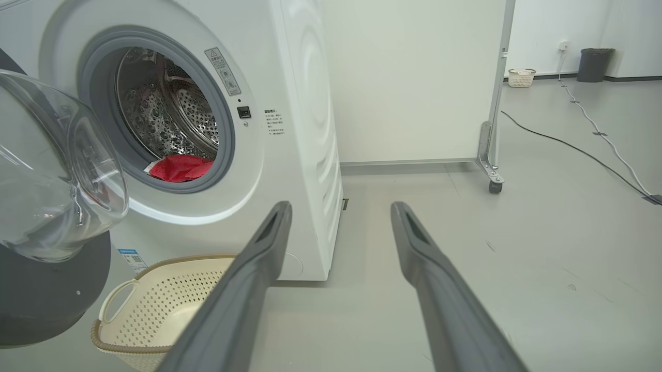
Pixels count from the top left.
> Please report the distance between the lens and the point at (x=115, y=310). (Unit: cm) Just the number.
63.2
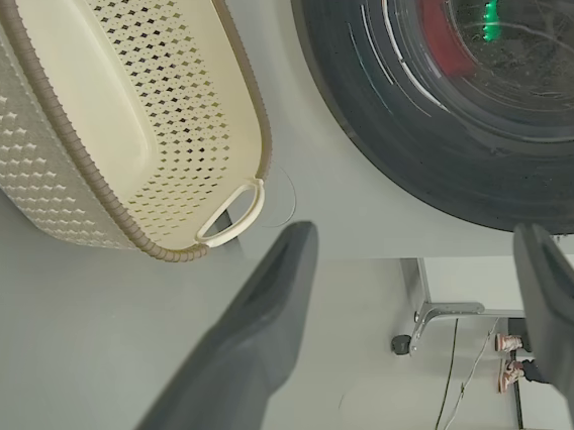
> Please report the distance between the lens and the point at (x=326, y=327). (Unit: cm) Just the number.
108.1
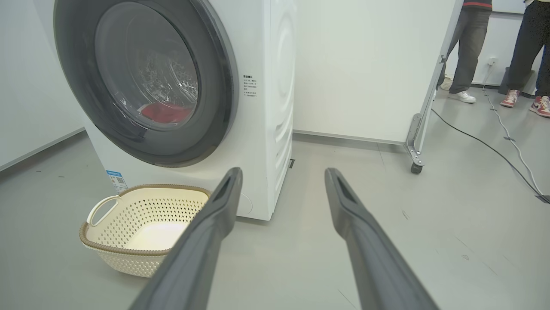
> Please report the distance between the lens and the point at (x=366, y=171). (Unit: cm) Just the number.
100.3
